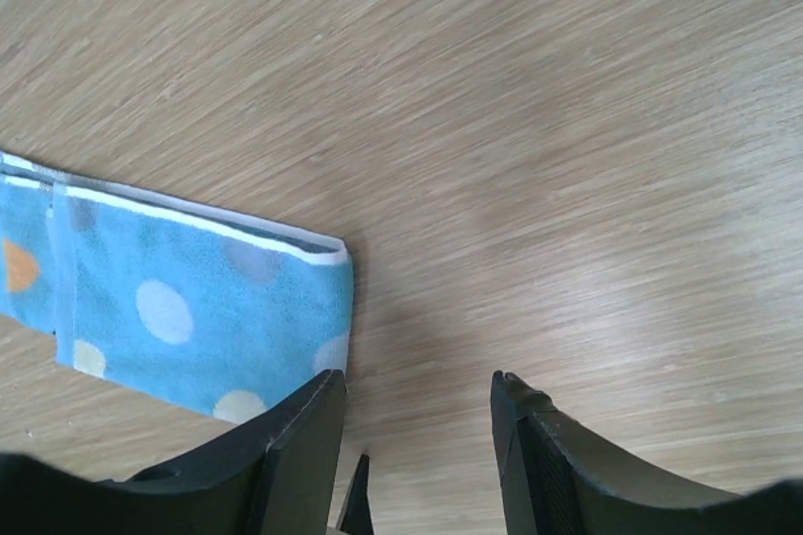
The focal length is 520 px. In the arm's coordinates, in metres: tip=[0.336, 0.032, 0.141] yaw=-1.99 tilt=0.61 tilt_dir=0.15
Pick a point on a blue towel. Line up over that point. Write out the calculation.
Blue towel: pixel (213, 310)
Going straight down, the gripper lands at: (509, 266)
Offset right in the image ≈ -0.179 m
Offset up in the image ≈ -0.043 m
Image right, in the arm's axes = (cos(yaw), sin(yaw)) = (cos(-1.99), sin(-1.99)) = (-0.407, -0.913)
Image up, in the arm's axes = (-sin(yaw), cos(yaw)) = (0.913, -0.407)
Move = offset right · image right + offset up · image up = -0.179 · (-0.407, -0.913) + (-0.043) · (0.913, -0.407) = (0.034, 0.181) m
Target = tip + move = (0.336, 0.032) + (0.034, 0.181) = (0.370, 0.213) m
Distance to move = √(0.034² + 0.181²) = 0.184 m
Lined up before moving (within 0.02 m)? 0.184 ≥ 0.02, so no
